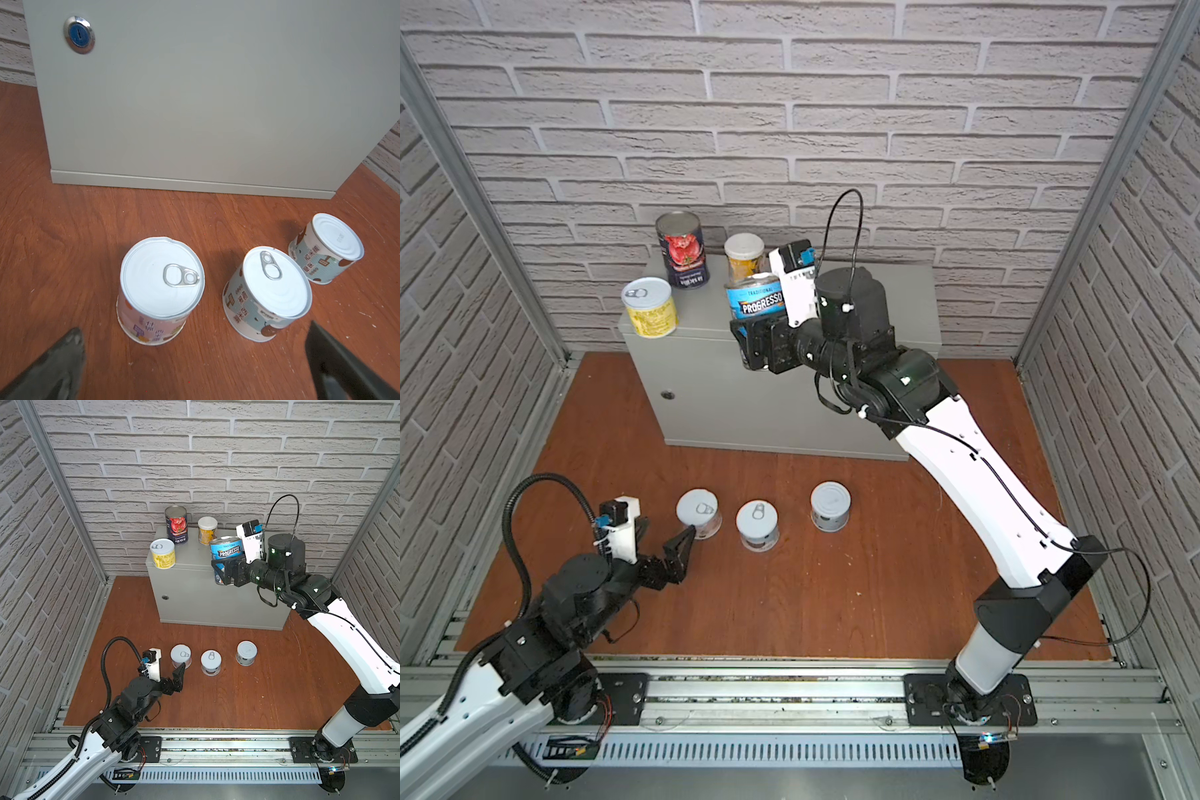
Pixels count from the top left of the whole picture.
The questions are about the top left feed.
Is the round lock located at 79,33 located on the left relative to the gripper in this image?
yep
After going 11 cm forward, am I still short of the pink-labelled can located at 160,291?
nope
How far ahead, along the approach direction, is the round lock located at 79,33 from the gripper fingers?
19.3 cm
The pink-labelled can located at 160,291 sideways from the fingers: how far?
2.8 cm left
